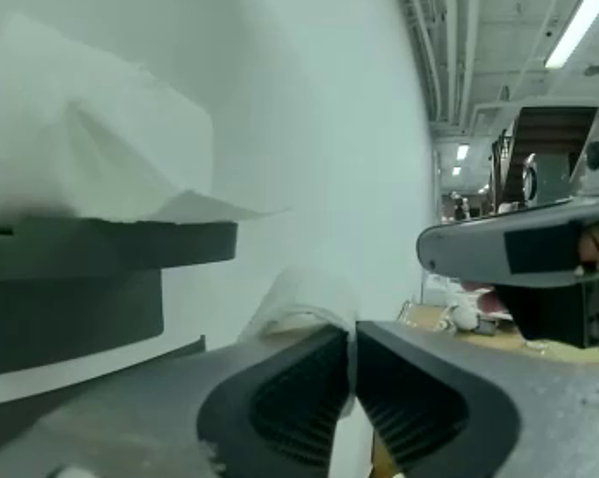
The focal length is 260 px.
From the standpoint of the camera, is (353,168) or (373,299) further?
(373,299)

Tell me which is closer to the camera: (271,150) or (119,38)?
(119,38)

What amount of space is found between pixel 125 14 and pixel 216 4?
0.112 m

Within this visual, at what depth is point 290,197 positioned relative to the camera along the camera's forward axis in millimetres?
365

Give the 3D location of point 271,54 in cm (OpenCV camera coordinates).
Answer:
(-4.4, -24.1, 29.2)

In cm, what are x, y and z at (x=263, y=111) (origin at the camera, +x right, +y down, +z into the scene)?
(-4.9, -15.5, 29.7)

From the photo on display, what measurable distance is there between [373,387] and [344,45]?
2.111 feet

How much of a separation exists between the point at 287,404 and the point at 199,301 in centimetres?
19.2

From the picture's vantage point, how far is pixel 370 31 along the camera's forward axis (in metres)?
0.655

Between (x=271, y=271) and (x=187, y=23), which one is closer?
(x=187, y=23)

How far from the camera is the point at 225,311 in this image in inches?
10.82

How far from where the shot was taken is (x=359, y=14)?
568 millimetres

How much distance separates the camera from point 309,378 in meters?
0.085

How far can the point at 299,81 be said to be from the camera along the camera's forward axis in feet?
1.170

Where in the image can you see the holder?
[28, 261]

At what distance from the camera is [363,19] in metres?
0.600

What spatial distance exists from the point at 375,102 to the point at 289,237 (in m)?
0.599

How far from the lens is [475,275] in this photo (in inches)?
4.16
